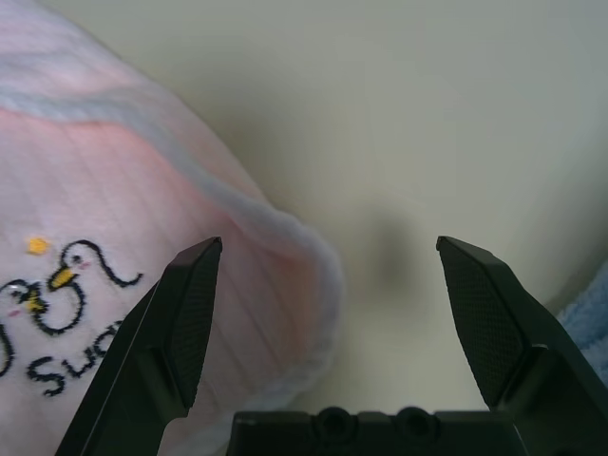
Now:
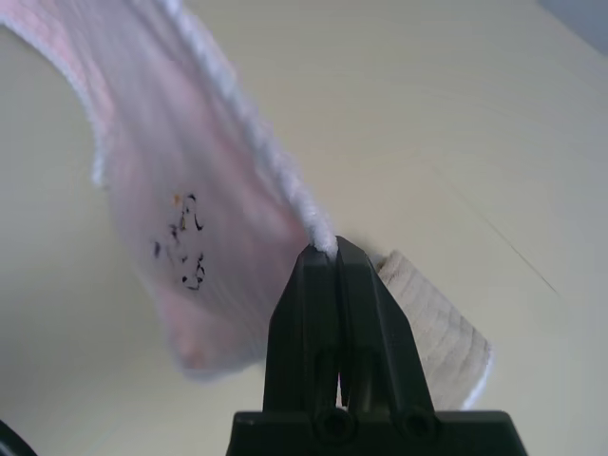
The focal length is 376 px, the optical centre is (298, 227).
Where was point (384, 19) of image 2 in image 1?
out of view
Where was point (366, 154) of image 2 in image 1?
out of view
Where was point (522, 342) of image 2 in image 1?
out of view
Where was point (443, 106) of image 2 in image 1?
out of view
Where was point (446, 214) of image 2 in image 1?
out of view
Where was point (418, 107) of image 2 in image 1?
out of view
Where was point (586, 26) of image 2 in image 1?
out of view
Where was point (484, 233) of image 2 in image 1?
out of view
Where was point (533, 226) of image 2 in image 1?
out of view
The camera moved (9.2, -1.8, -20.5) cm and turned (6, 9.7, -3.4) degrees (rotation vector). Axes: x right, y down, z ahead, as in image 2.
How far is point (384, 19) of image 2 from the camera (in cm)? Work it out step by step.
Match in image 1: out of view, so can't triangulate
Depth by eye ~ 56.8 cm
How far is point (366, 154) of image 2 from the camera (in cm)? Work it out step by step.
Match in image 1: out of view, so can't triangulate
Depth by eye ~ 46.4 cm
